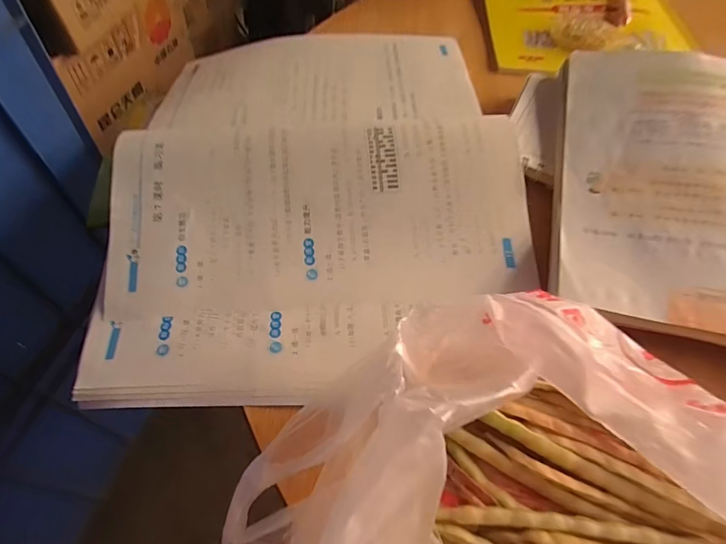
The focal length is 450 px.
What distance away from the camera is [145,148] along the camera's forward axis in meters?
0.322

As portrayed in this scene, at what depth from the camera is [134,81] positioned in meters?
0.601

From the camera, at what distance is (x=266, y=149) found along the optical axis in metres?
0.327

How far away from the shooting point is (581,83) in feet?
1.298

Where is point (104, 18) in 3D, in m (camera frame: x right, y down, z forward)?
(-0.305, -0.299, 0.504)

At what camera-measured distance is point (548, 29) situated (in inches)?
20.38

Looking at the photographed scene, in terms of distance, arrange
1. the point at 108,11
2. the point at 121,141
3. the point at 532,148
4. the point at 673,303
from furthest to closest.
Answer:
1. the point at 108,11
2. the point at 532,148
3. the point at 121,141
4. the point at 673,303

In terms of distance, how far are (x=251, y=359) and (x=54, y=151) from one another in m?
0.318

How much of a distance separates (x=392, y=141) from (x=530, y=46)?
0.276m

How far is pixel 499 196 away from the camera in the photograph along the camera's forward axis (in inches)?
12.96

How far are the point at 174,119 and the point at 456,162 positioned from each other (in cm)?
24.5

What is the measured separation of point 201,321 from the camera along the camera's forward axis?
0.946 feet

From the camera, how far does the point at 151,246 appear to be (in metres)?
0.304

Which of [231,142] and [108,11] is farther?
[108,11]

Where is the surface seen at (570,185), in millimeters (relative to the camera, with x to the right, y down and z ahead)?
(148, -62, 343)

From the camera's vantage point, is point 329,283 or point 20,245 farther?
point 20,245

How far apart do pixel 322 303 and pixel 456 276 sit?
0.093 m

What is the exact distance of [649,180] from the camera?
33.6 cm

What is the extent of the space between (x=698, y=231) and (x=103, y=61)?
0.630 metres

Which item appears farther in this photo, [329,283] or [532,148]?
[532,148]

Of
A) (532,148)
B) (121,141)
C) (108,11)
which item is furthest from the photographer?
(108,11)

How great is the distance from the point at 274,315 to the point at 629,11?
1.702 feet

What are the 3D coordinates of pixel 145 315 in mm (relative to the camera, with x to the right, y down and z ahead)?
(-145, 29, 288)
